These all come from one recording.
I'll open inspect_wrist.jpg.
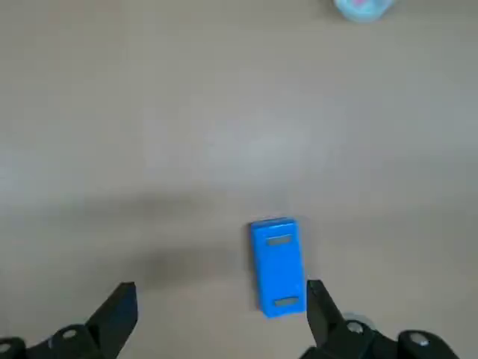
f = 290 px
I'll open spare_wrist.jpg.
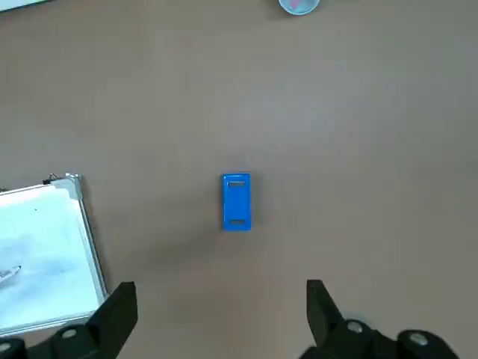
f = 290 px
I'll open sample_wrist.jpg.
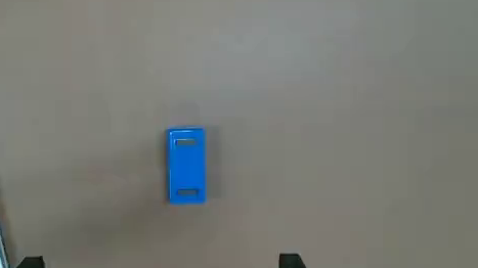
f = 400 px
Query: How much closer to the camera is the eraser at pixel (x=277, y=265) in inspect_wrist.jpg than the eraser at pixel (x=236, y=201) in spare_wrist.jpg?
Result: 0.202 m
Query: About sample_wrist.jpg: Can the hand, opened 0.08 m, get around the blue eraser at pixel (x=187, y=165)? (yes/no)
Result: yes
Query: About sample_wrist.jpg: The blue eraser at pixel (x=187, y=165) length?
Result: 0.111 m
